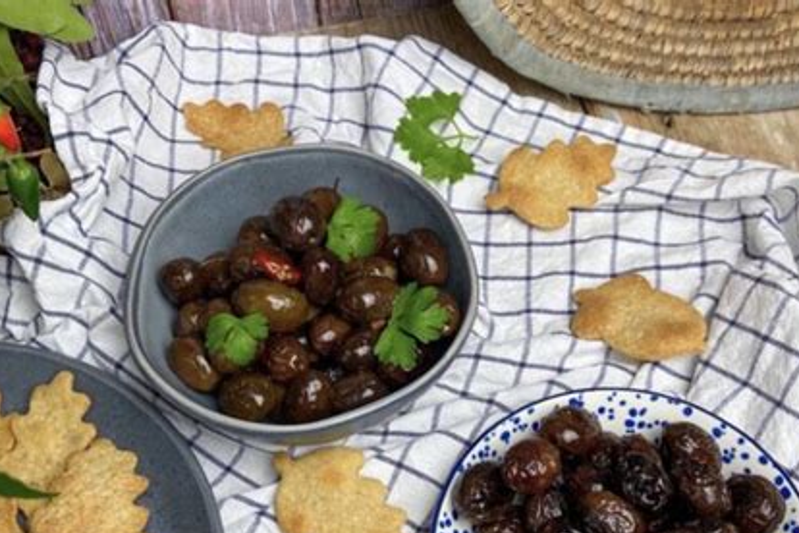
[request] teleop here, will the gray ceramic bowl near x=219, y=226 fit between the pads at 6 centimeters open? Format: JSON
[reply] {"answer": false}
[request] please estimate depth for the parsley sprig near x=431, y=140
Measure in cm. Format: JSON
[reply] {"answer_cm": 68.9}
